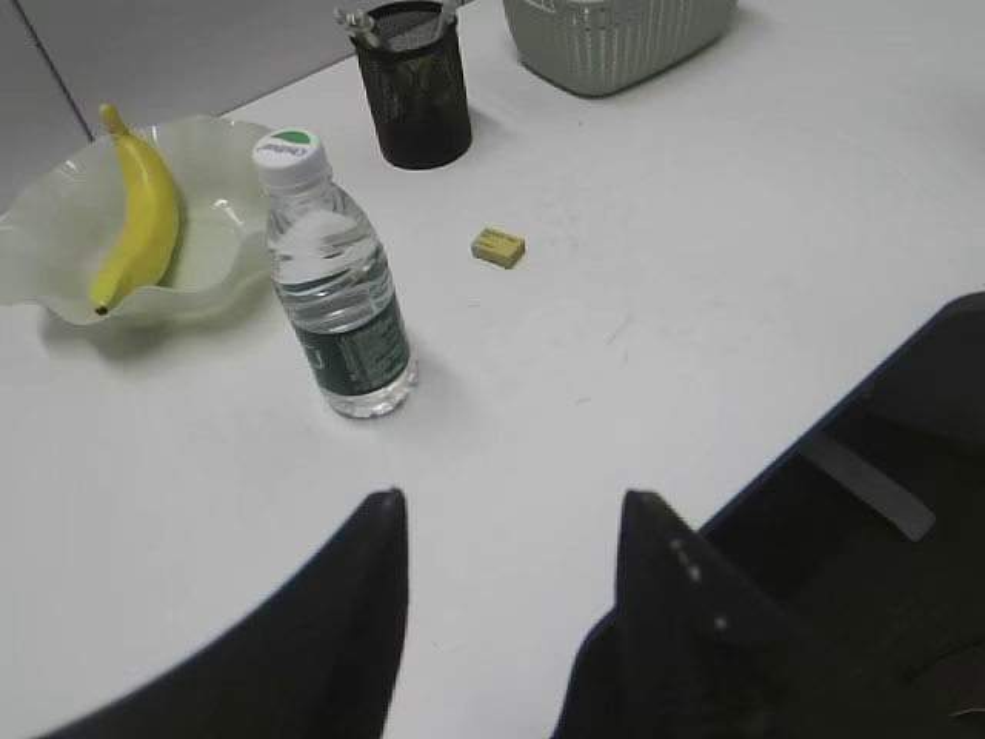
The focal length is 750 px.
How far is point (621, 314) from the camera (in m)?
0.481
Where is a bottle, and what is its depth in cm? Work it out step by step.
Position in the image: (339, 285)
Endpoints: (276, 288), (386, 258)
Size in pixels = sqrt((386 - 276)^2 + (288 - 258)^2) = 114 px
True size ≈ 5.6 cm
Distance = focal length * true size / size in pixels = 750 * 5.6 / 114 = 36.8 cm
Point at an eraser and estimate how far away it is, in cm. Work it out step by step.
Position in the image: (497, 245)
Endpoints: (474, 239), (522, 256)
Size in pixels = sqrt((522 - 474)^2 + (256 - 239)^2) = 51 px
True size ≈ 3.6 cm
Distance = focal length * true size / size in pixels = 750 * 3.6 / 51 = 52.9 cm
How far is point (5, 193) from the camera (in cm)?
62.4
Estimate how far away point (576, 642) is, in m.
0.348
